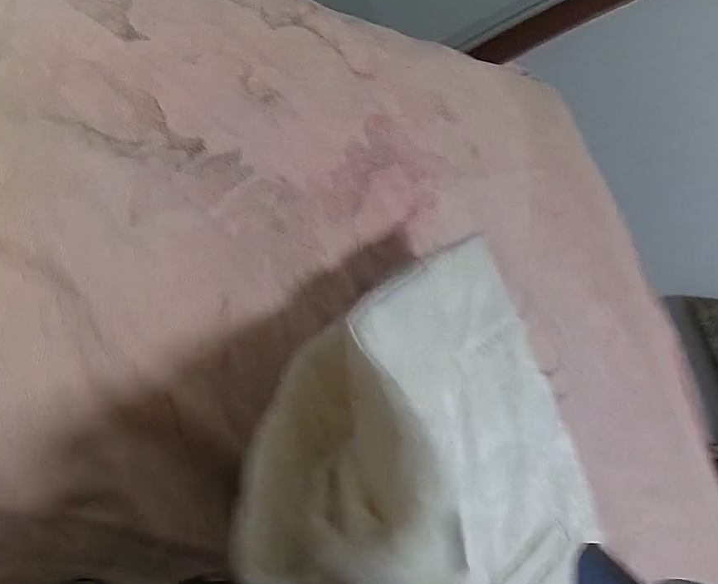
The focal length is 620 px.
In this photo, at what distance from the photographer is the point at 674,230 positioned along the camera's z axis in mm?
1349

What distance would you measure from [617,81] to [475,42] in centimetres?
35.9

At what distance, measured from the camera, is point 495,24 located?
4.462 feet

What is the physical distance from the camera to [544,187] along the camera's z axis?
0.53 meters

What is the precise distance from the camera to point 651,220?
137.8 cm

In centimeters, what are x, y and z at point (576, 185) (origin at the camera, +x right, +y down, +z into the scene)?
(22.2, -11.7, 61.6)

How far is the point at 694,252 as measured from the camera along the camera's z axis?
1.33m

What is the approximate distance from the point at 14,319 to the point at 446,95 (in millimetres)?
349

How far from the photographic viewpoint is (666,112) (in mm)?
1321

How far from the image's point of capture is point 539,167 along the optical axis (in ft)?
1.77

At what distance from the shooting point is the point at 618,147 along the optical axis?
55.03 inches

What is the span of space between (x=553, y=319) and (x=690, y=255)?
1.11 metres

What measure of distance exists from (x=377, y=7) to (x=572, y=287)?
820 mm

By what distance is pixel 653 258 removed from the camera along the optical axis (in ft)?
4.55

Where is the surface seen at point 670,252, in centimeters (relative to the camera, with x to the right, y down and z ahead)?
(74.1, -12.0, 136.1)

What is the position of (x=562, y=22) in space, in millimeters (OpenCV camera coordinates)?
(464, -683, 1367)

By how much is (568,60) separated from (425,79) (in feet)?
3.96
